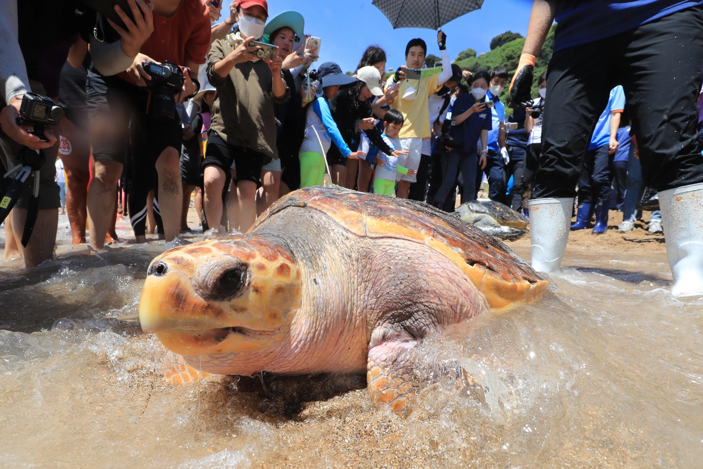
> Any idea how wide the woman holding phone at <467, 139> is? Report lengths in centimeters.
Width-wise, the woman holding phone at <467, 139> comes in at 40 centimeters.
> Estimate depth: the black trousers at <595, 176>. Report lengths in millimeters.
The black trousers at <595, 176> lies at roughly 4419 millimeters from the camera.
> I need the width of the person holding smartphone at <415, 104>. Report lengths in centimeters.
Edge to edge, the person holding smartphone at <415, 104> spans 41 centimeters.
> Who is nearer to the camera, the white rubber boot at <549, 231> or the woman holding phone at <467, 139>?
In the depth comparison of the white rubber boot at <549, 231> and the woman holding phone at <467, 139>, the closer one is the white rubber boot.
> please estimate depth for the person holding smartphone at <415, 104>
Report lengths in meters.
The camera is separated from the person holding smartphone at <415, 104> by 4.32 meters.
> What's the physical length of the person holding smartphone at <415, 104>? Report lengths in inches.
Lengthwise, the person holding smartphone at <415, 104> comes in at around 57 inches.
